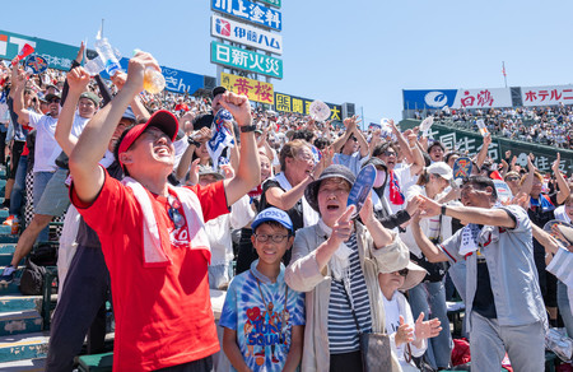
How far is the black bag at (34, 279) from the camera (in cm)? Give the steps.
Endpoints: (30, 260), (30, 295)
Real size ≈ 37.3 cm
Apparent size = 295 − 260 = 35 px
Focal length ≈ 410 px
Depth = focal length × real size ÷ apparent size = 410 × 37.3 ÷ 35 = 436.9 cm
